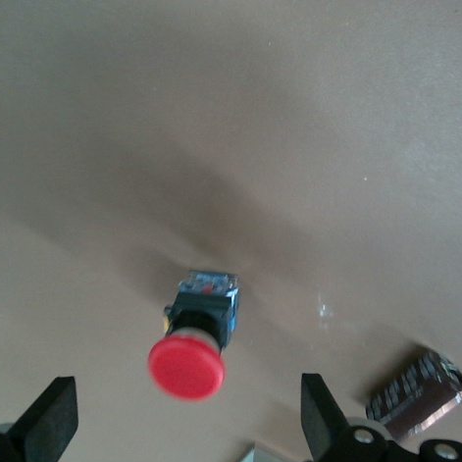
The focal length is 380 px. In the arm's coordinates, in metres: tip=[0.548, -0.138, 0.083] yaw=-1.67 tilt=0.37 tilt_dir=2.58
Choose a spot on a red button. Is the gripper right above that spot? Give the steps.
Red button: at (184, 368)
Where the gripper would land: (201, 348)
Error right in the image ≈ -0.007 m
Error up in the image ≈ -0.009 m
Image right, in the arm's axes = (cos(yaw), sin(yaw)) = (cos(-1.67), sin(-1.67)) = (-0.099, -0.995)
Image up, in the arm's axes = (-sin(yaw), cos(yaw)) = (0.995, -0.099)
Move = error right × image right + error up × image up = -0.007 × (-0.099, -0.995) + (-0.009) × (0.995, -0.099) = (-0.008, 0.008) m
Goal = tip + move = (0.548, -0.138) + (-0.008, 0.008) = (0.540, -0.130) m
Distance to move = √((-0.008)² + 0.008²) = 0.011 m
Lined up (within 0.02 m)? 0.011 < 0.02, so yes
